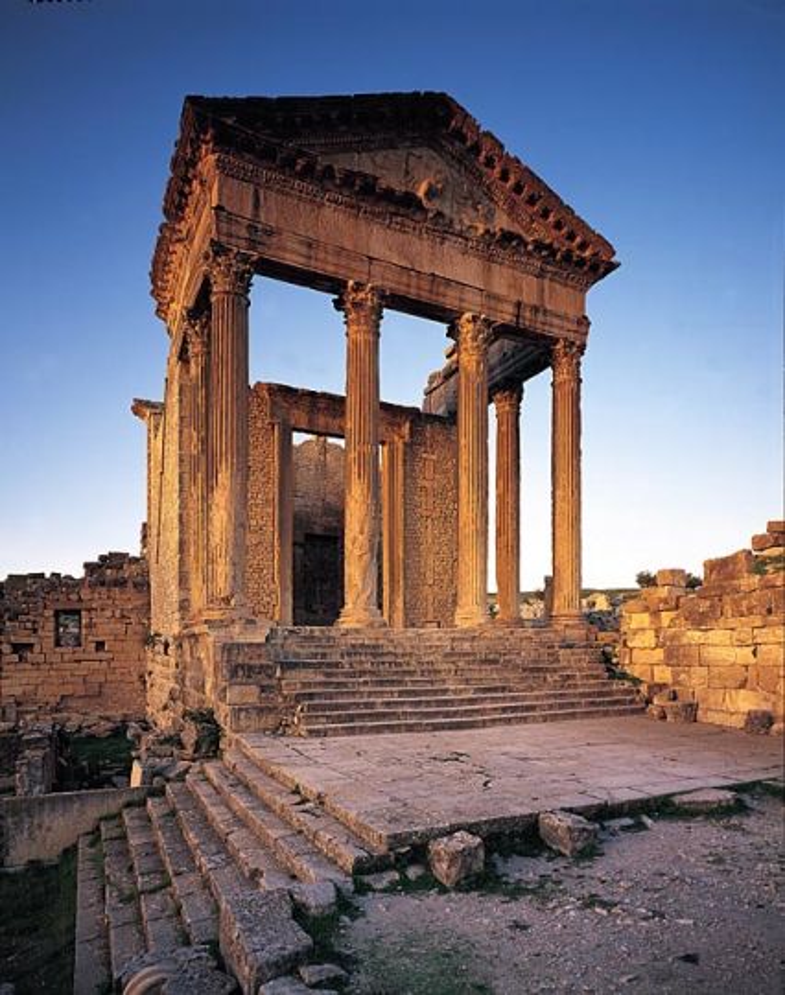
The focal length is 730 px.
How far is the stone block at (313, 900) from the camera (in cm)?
398.6
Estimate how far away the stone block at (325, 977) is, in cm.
326.4
